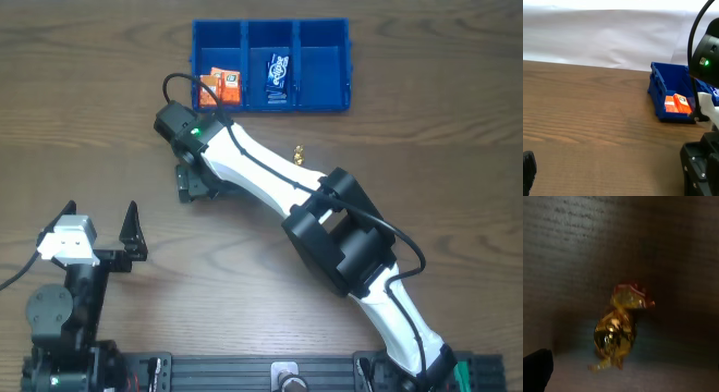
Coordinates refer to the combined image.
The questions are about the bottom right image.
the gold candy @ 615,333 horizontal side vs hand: Left
